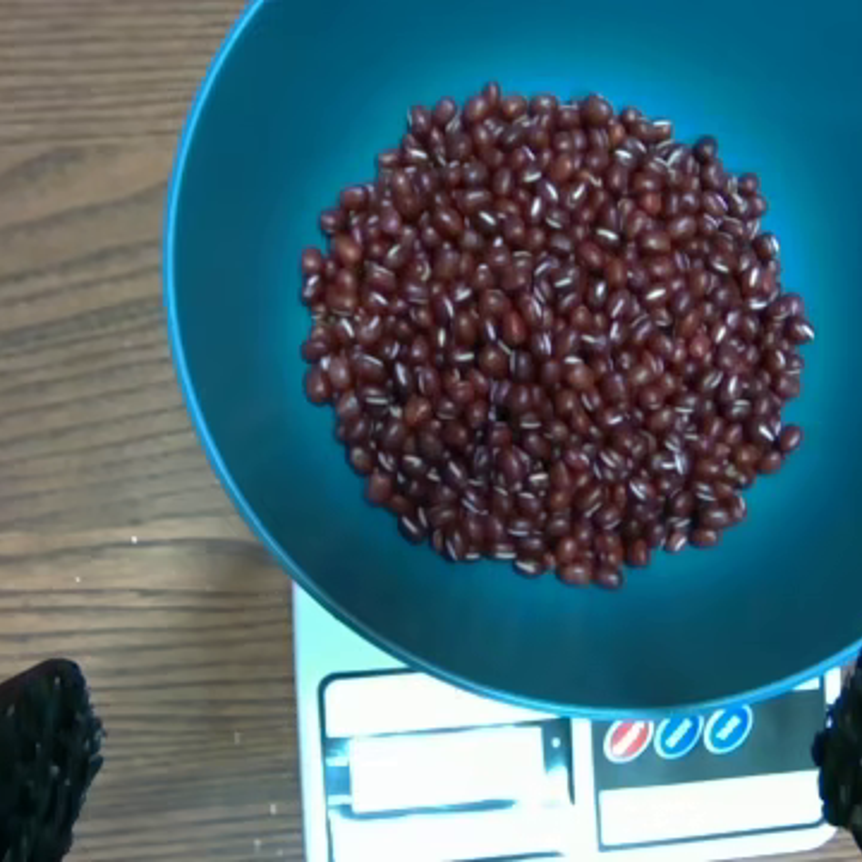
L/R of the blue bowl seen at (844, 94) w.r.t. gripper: Right
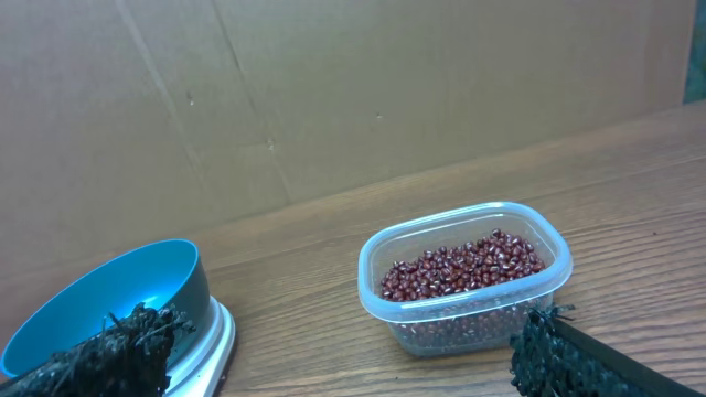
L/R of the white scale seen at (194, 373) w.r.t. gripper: Left
